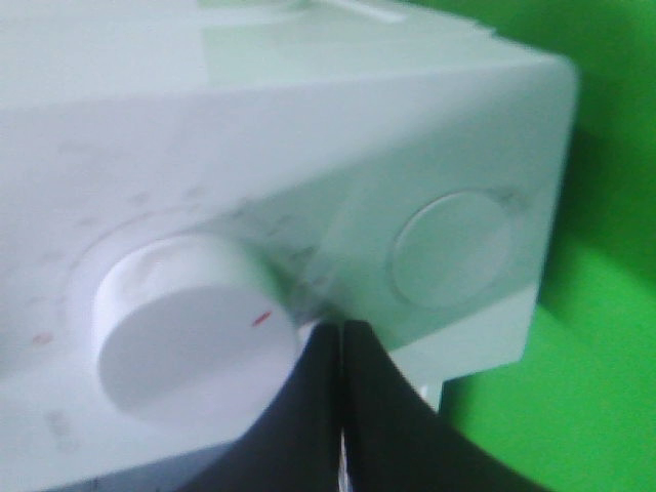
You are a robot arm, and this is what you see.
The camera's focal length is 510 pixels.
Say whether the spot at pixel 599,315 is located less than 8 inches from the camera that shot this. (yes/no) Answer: Yes.
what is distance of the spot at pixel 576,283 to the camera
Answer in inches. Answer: 5.6 inches.
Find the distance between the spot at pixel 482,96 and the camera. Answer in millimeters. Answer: 105 millimeters.
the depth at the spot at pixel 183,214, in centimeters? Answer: 9.5 centimeters.
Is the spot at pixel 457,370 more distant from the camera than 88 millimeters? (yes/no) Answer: Yes.
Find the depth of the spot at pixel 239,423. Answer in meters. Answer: 0.126 meters.
